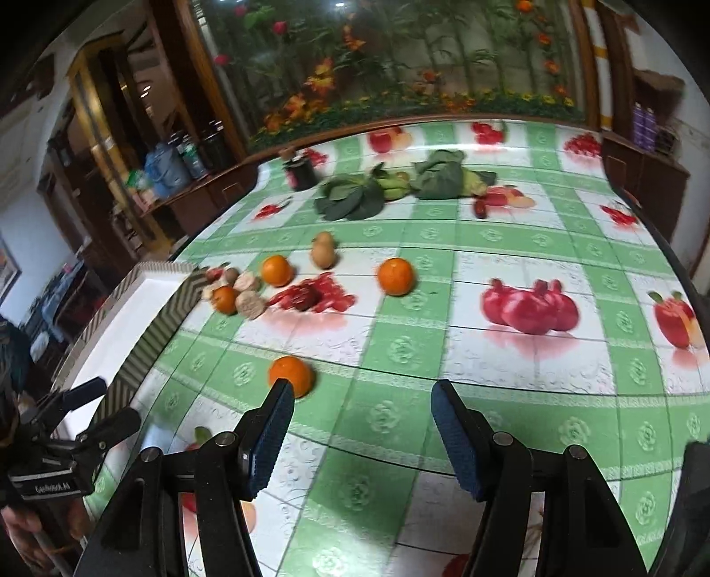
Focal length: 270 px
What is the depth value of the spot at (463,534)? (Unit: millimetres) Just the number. 102
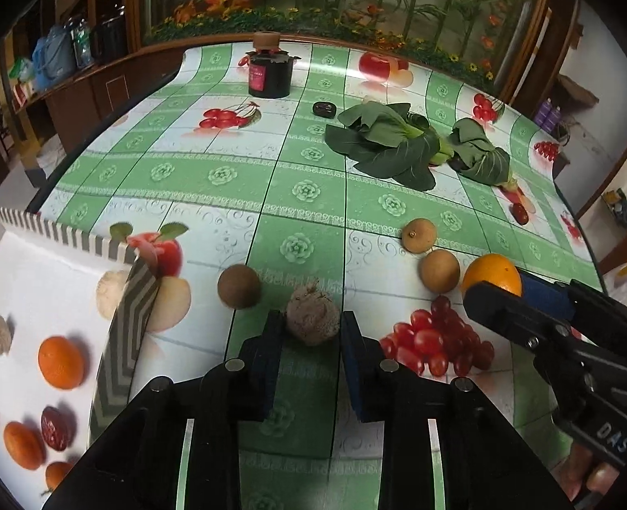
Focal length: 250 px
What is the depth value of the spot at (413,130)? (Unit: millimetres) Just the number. 216
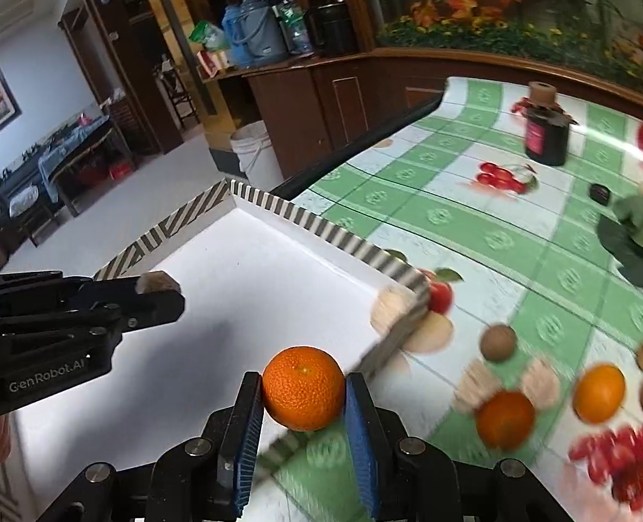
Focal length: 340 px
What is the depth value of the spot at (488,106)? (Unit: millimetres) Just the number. 425
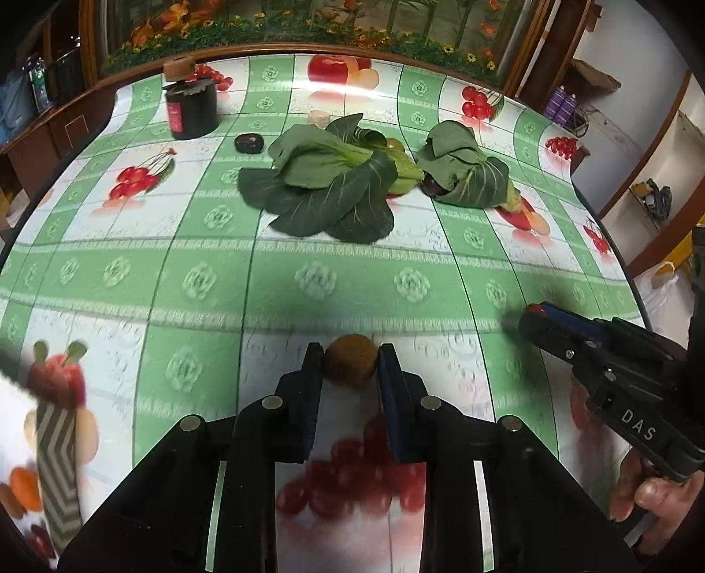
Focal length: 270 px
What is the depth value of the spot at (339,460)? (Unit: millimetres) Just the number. 106
